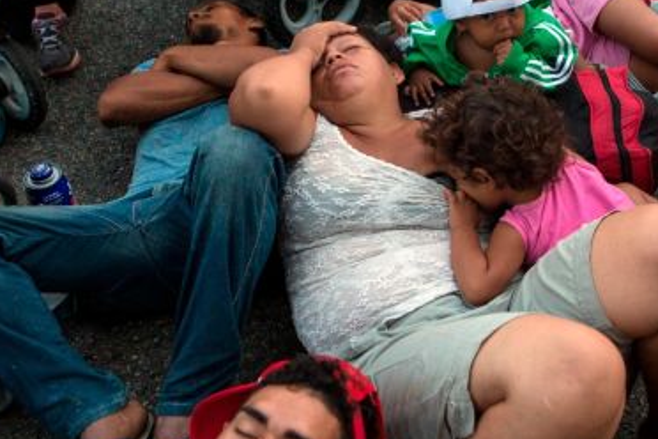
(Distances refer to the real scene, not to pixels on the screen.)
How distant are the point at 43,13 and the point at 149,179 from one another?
159 centimetres

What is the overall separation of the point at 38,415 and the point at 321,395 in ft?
3.36

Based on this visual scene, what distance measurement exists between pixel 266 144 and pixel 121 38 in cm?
201

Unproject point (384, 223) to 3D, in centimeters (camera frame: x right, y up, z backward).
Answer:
(13, -1, -244)

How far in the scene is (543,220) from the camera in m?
2.33

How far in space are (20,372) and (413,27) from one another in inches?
58.7

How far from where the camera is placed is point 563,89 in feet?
9.17

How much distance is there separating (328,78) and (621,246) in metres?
0.99

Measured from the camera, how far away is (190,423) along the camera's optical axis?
2.28 metres

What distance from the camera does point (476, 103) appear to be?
2.32 metres

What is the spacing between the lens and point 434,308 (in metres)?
2.28

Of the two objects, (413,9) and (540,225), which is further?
(413,9)

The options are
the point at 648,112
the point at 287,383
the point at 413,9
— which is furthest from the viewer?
the point at 413,9

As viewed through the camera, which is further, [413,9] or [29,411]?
[413,9]

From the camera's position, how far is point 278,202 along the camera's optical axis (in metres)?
2.52

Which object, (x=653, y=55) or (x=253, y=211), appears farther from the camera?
(x=653, y=55)

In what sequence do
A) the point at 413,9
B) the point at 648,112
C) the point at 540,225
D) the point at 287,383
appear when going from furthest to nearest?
1. the point at 413,9
2. the point at 648,112
3. the point at 540,225
4. the point at 287,383

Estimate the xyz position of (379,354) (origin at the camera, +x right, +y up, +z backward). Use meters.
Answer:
(0.10, -0.27, -2.20)

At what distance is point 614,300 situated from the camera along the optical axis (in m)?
1.98

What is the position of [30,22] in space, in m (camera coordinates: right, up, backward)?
(-1.11, 0.74, -4.03)

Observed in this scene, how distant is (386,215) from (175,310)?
66 cm

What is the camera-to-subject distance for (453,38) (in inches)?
122

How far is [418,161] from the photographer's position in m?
2.55
